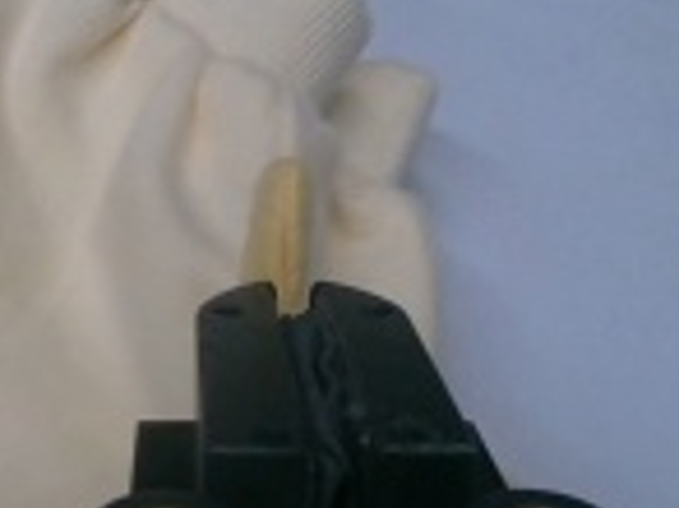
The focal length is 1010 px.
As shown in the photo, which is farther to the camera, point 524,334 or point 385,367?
point 524,334

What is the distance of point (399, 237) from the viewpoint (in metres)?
0.182

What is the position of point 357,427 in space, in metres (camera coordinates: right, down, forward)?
(0.001, 0.014, 0.083)

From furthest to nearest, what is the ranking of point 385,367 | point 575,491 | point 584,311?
point 584,311
point 575,491
point 385,367

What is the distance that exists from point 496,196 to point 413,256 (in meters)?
0.041

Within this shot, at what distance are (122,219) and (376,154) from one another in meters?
0.051

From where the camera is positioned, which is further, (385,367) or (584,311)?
(584,311)

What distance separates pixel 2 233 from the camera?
17.5cm

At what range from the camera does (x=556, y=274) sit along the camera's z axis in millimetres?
204

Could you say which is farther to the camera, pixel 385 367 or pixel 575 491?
pixel 575 491

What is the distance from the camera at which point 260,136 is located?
18.5cm

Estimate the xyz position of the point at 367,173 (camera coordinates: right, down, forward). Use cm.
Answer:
(0.5, -1.5, 19.3)

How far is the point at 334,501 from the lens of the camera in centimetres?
8.3

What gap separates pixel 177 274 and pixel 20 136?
0.042 m

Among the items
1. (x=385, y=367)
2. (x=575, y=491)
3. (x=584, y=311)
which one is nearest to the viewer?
(x=385, y=367)

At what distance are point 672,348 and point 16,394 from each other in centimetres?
12.1

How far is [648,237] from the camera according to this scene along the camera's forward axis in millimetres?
212

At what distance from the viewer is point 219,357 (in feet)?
0.312

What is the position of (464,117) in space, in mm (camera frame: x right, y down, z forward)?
(26, -29, 226)

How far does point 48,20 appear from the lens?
0.191 m

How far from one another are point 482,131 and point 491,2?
0.138ft

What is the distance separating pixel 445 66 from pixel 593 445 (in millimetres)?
95

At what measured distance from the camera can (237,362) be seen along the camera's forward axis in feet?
0.310
